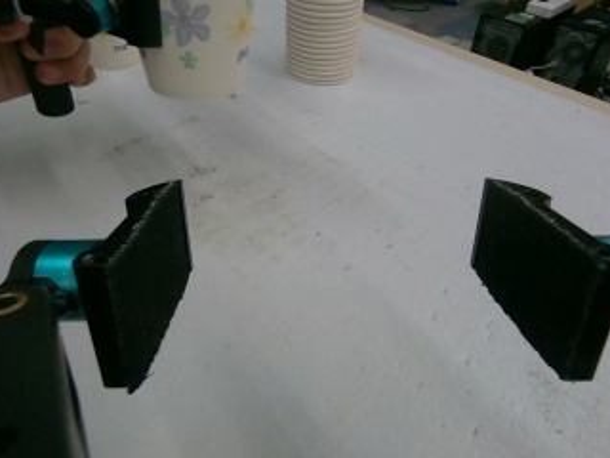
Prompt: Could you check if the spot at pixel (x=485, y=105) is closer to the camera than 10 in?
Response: no

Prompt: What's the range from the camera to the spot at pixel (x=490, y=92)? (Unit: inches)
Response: 15.8

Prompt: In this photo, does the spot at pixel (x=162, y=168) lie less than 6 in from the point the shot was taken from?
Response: no

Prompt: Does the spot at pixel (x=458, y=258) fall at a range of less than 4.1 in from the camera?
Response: no

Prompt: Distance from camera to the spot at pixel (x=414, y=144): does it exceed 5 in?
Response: yes

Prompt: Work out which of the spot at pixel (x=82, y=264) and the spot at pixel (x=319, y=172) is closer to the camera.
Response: spot at pixel (x=82, y=264)

